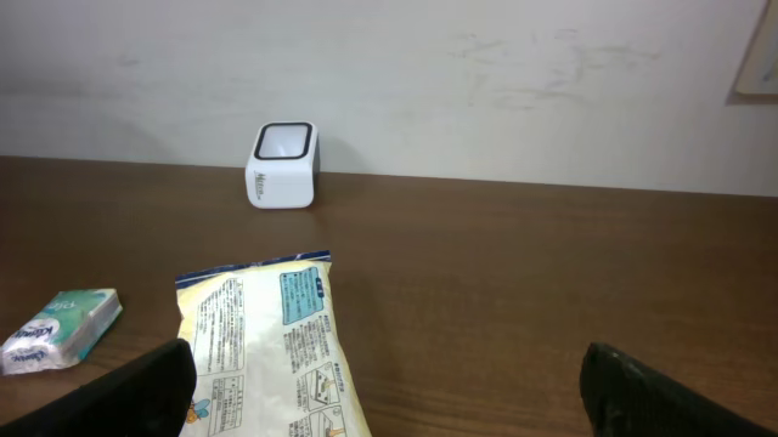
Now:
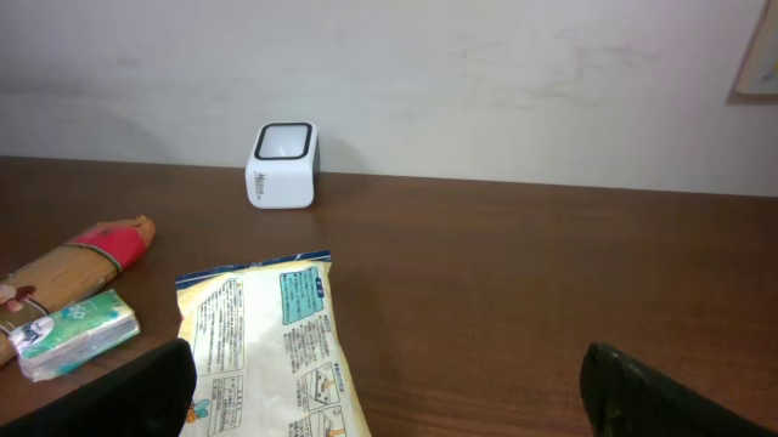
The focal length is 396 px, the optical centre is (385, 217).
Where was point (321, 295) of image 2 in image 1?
[321, 295]
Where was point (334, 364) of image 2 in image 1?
[335, 364]
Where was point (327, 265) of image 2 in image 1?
[327, 265]
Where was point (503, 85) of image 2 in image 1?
[504, 85]
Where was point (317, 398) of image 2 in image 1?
[318, 398]
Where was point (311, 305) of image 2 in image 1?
[312, 305]
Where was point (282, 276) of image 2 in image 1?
[282, 276]
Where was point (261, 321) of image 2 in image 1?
[262, 320]
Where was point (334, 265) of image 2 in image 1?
[334, 265]
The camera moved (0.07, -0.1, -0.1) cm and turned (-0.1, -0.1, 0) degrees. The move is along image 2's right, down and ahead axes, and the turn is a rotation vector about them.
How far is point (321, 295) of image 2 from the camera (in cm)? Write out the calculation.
Match in image 1: (321, 295)
Lens distortion: small
Without the rotation = (321, 295) rotated by (0.1, 0.1, 0) degrees = (322, 294)
Disparity in x = 322 - 321 = 1 px, too small to triangulate
Estimated depth ≈ 31.7 cm
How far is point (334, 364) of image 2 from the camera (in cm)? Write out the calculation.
Match in image 1: (335, 364)
Lens distortion: small
Without the rotation = (335, 364) rotated by (0.1, 0.1, 0) degrees = (336, 363)
Disparity in x = 336 - 334 = 2 px, too small to triangulate
Estimated depth ≈ 26.0 cm
